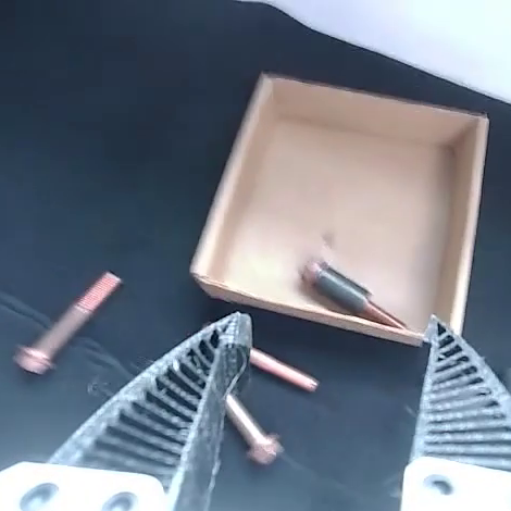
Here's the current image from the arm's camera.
- Looking at the frame, which way is the cardboard box at <374, 174> from the copper sleeved bolt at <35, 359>, up or down?
- Up
- Is the cardboard box at <374, 174> less than 10 inches in width?
- Yes
- If the robot picked up the cardboard box at <374, 174>, which horizontal direction would it need to carry it to reach the copper sleeved bolt?
- Left
